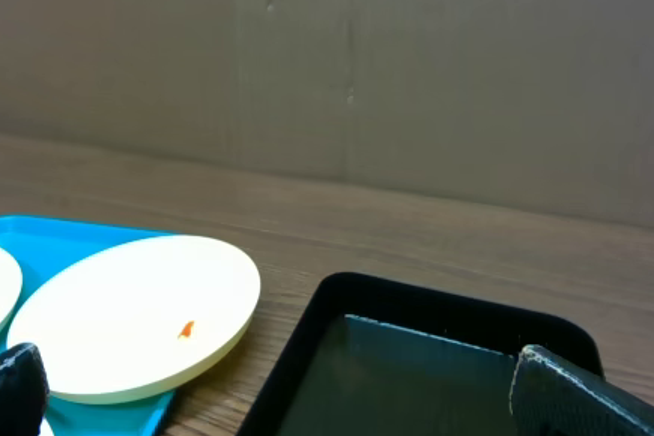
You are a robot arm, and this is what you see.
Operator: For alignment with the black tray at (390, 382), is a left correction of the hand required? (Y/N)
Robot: N.
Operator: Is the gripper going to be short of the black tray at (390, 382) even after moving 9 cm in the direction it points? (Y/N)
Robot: Y.
